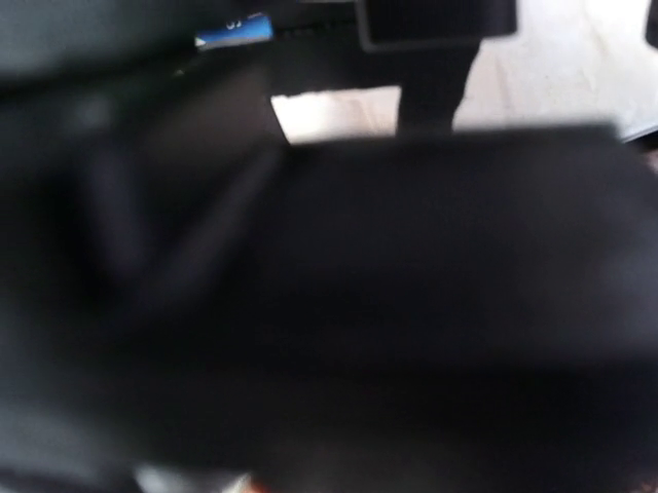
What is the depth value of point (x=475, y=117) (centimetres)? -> 22.5 cm
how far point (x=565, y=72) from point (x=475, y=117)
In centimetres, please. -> 5.8 cm
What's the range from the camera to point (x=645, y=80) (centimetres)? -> 24.4 cm
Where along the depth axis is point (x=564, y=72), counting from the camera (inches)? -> 9.2 in
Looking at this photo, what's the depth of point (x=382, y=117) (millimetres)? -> 217 mm
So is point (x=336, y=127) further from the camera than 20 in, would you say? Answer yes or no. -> no
